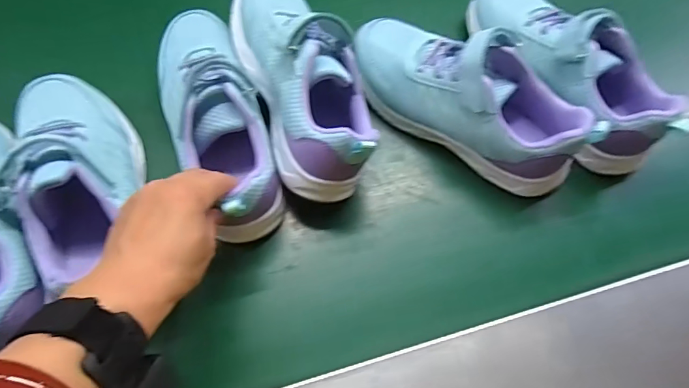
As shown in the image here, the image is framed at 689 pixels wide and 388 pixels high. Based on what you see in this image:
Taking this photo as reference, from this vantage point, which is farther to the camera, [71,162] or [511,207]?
[511,207]

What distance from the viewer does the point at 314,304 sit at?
392mm

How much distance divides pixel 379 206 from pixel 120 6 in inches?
28.89

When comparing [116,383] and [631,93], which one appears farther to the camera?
[631,93]

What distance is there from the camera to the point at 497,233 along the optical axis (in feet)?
1.386

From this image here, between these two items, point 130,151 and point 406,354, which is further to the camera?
point 130,151

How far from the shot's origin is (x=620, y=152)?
42.0cm

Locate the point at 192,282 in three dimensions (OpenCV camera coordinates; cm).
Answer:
(-9.6, 5.7, 27.4)

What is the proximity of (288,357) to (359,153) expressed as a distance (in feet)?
0.612

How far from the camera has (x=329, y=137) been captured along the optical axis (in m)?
0.344

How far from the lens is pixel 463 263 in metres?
0.416

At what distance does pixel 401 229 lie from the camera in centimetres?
41.3

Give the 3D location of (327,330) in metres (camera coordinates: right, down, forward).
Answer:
(-0.015, 0.123, 0.389)

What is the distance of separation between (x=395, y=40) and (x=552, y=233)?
0.779 feet

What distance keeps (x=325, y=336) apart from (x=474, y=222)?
176mm

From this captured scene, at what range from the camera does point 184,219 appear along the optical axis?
27.7 cm

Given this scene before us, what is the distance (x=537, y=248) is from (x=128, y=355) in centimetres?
35.2

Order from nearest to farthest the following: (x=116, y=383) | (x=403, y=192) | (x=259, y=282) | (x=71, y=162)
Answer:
(x=116, y=383) → (x=71, y=162) → (x=259, y=282) → (x=403, y=192)

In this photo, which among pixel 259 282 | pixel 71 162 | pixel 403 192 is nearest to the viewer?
pixel 71 162

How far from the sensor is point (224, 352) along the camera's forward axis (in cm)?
35.7

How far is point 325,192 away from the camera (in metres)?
0.374

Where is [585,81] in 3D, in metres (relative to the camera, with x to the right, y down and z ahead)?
(0.215, -0.100, 0.408)

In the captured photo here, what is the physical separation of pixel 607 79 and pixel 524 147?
139 millimetres
